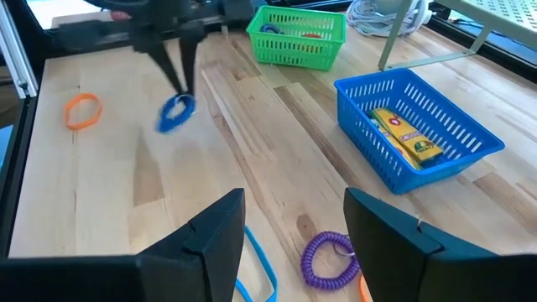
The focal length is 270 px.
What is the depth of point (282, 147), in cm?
33.1
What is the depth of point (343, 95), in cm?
31.4
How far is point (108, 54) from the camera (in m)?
0.467
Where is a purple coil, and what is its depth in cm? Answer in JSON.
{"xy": [323, 283], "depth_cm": 21.9}
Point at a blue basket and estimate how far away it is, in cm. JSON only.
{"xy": [392, 89], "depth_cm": 36.4}
